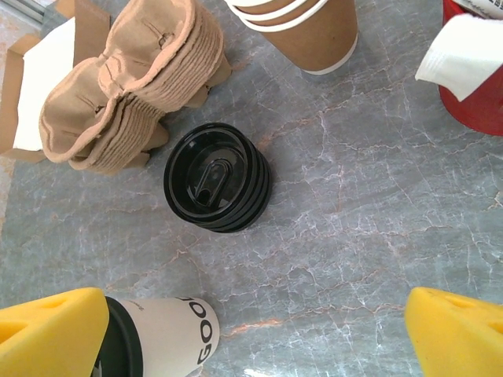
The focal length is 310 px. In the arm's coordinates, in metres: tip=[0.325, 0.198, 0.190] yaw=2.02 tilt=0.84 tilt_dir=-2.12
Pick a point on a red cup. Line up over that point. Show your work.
Red cup: pixel (479, 111)
Spot straight below the gripper: (371, 273)
Gap right in the picture: about 0.080 m
Gap up in the picture: about 0.100 m
Picture right, in the arm's axes = (cos(yaw), sin(yaw)) = (cos(2.02), sin(2.02)) = (-0.434, 0.901)
Picture up, in the arm's axes = (-sin(yaw), cos(yaw)) = (-0.901, -0.434)
Move = gap right * picture right + gap up * picture up = 0.080 * (-0.434, 0.901) + 0.100 * (-0.901, -0.434) = (-0.125, 0.029) m
New position = tip + move = (0.325, 0.198) + (-0.125, 0.029) = (0.200, 0.227) m
Length of the move = sqrt((-0.125)^2 + 0.029^2) = 0.128 m
Lined up before moving (within 0.02 m)? 0.128 >= 0.02, so no
